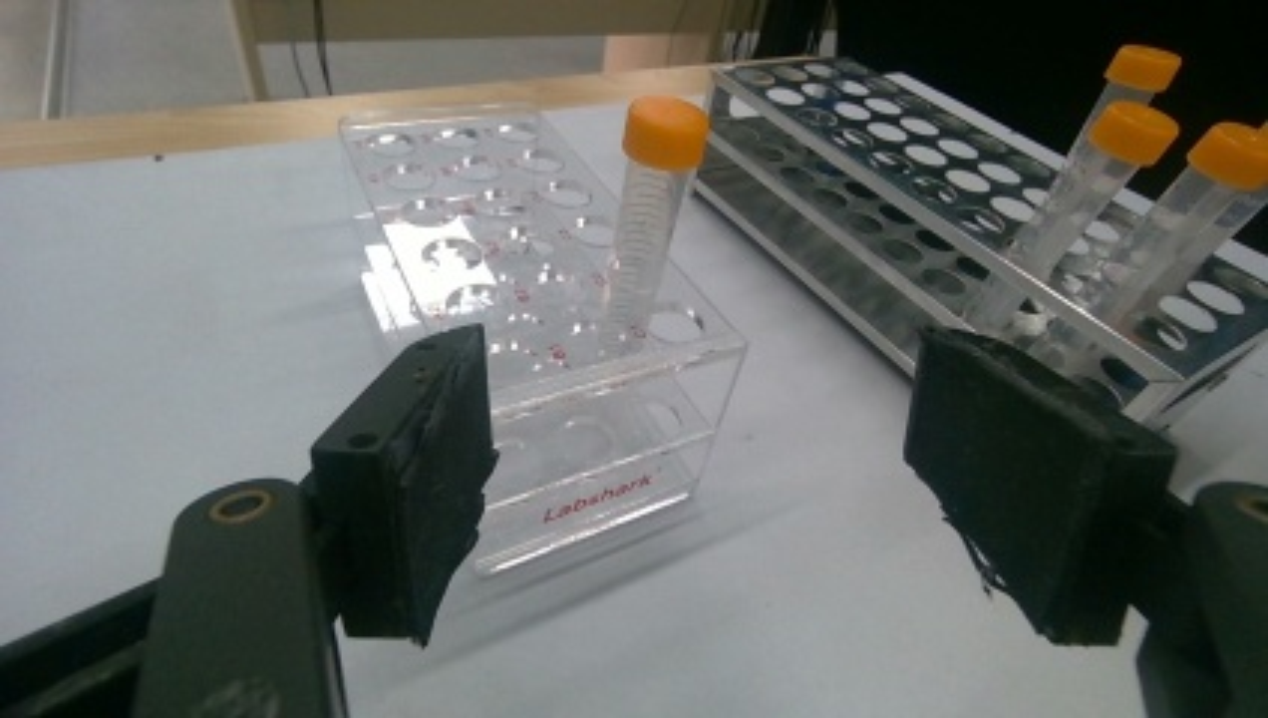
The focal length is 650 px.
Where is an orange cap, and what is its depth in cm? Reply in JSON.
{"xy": [668, 124], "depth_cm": 15.5}
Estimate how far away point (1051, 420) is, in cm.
7.5
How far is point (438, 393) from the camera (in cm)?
8.1
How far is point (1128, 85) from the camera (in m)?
0.24
